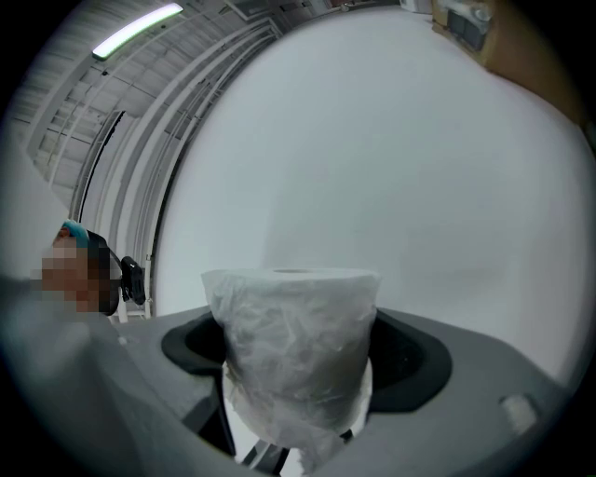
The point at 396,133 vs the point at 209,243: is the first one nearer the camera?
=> yes
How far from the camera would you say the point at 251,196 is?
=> The depth is 0.356 m.
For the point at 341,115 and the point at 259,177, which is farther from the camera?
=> The point at 259,177.
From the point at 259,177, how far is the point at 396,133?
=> They're about 0.331 m apart.
